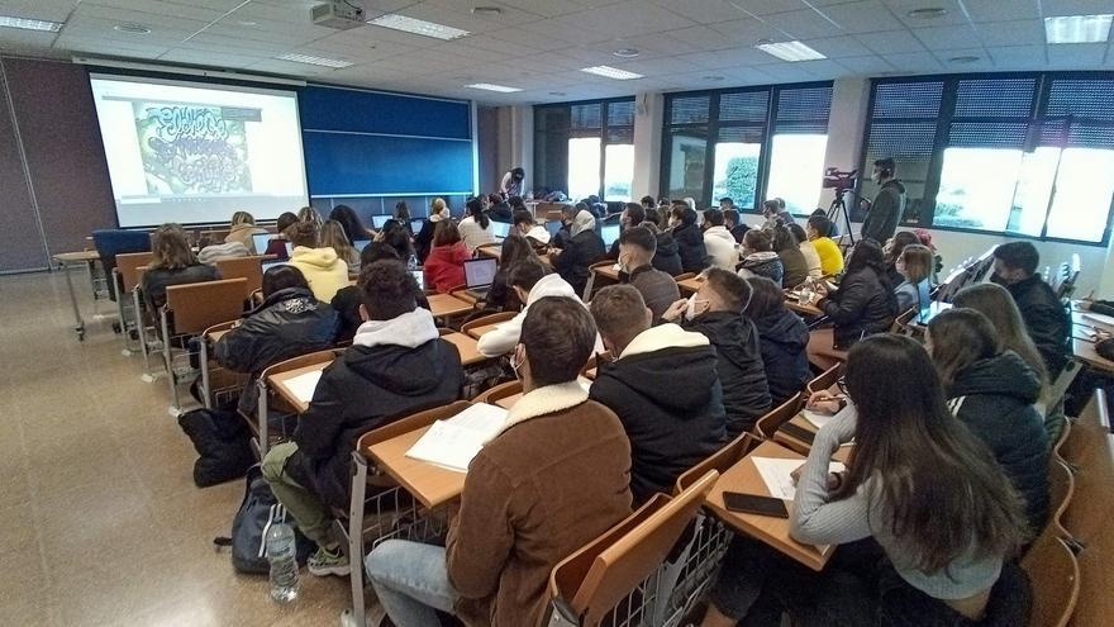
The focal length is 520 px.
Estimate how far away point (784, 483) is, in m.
1.70
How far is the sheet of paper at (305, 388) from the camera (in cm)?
212.7
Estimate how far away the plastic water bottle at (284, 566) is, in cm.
204.5
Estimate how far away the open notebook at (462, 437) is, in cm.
175.2
